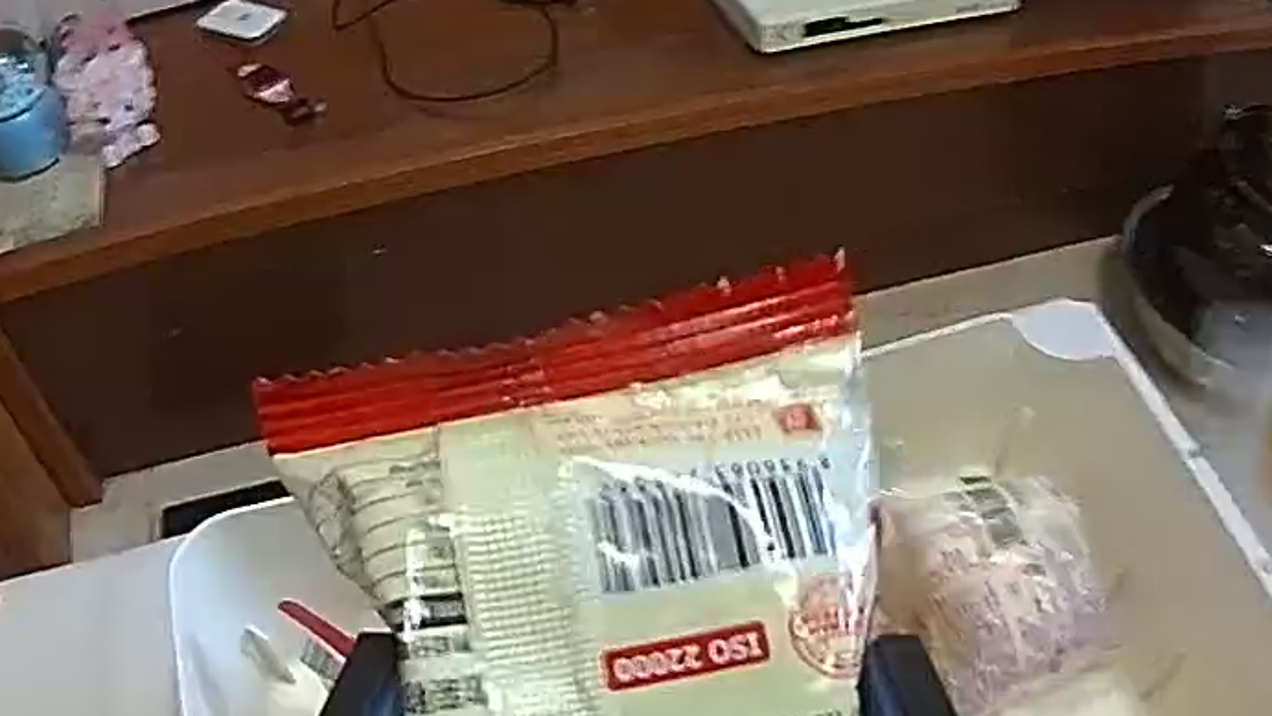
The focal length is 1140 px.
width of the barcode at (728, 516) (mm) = 11
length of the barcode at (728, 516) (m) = 0.024
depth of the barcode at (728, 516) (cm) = 10.8
